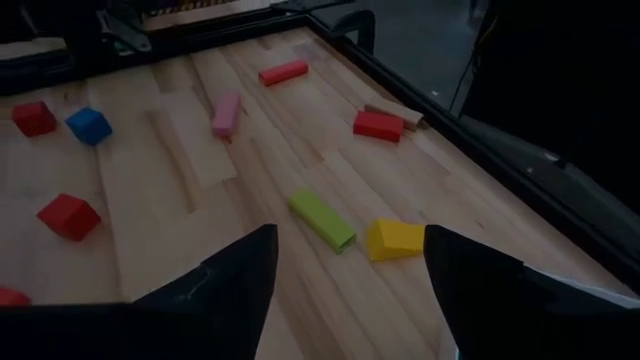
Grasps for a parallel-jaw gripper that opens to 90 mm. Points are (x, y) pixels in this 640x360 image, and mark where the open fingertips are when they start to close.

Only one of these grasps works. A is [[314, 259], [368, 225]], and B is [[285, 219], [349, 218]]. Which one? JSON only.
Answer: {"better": "B", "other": "blocked"}

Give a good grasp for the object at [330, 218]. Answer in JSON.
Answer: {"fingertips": [[303, 234], [337, 208]]}

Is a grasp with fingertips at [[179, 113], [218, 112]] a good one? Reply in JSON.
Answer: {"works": false, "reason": "finger_hits_object"}

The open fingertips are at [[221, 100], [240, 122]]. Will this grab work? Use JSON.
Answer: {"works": false, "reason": "slips"}

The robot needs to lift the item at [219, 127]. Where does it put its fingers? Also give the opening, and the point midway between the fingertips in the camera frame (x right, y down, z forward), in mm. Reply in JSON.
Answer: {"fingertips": [[210, 115], [245, 115]], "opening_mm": 47, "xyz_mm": [-126, -88, 434]}

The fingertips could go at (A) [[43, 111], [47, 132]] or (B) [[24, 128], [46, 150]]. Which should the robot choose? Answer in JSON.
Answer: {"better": "A", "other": "finger_hits_object"}

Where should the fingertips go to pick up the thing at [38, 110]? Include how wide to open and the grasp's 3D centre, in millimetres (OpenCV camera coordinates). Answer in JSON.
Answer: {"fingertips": [[15, 139], [56, 109]], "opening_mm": 63, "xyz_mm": [-364, -74, 410]}

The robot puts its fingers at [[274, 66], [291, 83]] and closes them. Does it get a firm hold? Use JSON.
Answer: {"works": true}

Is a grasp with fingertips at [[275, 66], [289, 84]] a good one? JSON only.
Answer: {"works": true}

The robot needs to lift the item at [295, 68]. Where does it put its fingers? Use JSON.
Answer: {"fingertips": [[279, 63], [300, 82]]}

